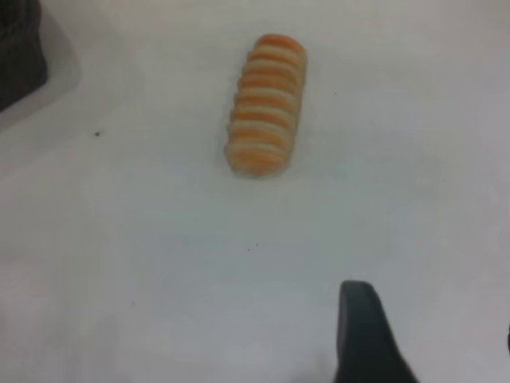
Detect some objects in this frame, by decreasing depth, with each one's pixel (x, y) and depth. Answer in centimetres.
1. black object: [23, 66]; 46.4 cm
2. orange toy bread: [264, 115]; 43.8 cm

